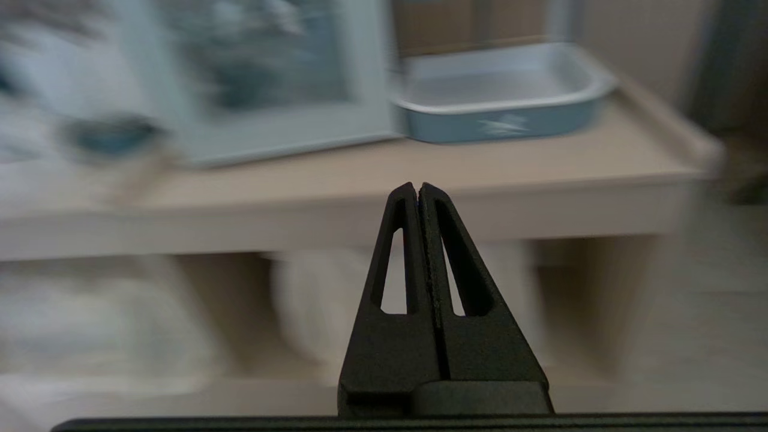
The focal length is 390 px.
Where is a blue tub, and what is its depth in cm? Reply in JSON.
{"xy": [492, 89], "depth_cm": 78.1}
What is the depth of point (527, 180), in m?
0.516
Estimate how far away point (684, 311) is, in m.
1.320
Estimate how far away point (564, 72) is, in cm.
77.5
